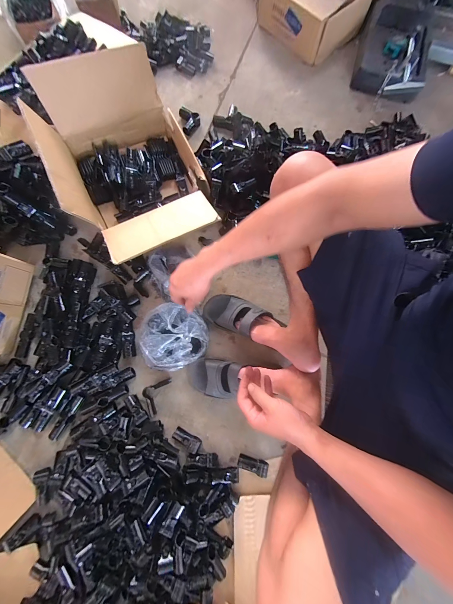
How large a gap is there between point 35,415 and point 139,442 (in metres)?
0.302

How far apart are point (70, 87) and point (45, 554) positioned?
3.989 feet

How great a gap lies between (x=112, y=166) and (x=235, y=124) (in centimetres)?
46.6

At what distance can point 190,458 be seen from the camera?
63.5cm

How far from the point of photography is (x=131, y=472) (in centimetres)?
59.7

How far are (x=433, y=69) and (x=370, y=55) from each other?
0.372 metres

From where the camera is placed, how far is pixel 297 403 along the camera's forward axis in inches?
21.81

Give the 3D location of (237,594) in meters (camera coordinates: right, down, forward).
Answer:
(0.028, 0.729, 0.582)

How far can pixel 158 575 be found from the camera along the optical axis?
1.762 feet

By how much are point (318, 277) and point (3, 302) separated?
838mm

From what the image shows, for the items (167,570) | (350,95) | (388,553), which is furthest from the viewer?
(350,95)

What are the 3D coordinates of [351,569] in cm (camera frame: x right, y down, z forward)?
(17.4, 37.3, 32.5)

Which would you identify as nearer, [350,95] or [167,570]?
[167,570]

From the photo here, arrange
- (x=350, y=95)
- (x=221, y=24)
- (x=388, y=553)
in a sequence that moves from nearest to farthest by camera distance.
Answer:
1. (x=388, y=553)
2. (x=350, y=95)
3. (x=221, y=24)

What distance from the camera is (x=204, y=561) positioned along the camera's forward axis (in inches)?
22.99

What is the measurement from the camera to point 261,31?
40.47 inches

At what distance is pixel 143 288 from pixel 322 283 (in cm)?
53.2

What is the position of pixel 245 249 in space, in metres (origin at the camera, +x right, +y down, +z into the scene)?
(0.032, -0.088, 0.392)

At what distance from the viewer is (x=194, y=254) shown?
782mm

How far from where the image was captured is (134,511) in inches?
23.02

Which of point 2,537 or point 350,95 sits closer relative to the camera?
point 2,537

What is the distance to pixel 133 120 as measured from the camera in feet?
2.485

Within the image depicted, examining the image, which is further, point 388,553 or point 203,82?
point 203,82
